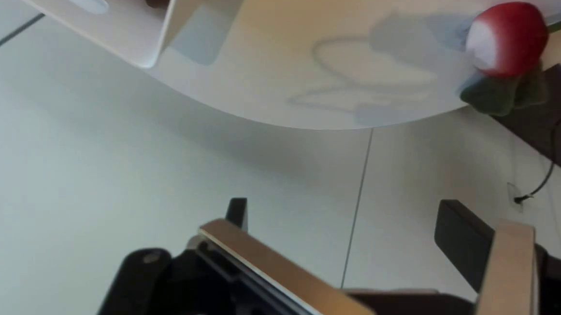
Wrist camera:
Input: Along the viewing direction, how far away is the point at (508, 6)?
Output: 40.0 centimeters
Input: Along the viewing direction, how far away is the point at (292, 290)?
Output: 8.3 centimeters
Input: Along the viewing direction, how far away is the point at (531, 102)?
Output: 49.6 centimeters
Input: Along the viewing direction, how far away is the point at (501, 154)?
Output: 175.9 centimeters
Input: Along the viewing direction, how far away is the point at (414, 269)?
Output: 114.7 centimeters
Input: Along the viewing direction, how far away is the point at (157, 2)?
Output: 46.9 centimeters
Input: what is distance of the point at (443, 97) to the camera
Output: 52.8 centimeters
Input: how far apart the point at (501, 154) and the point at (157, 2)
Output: 180.7 centimeters
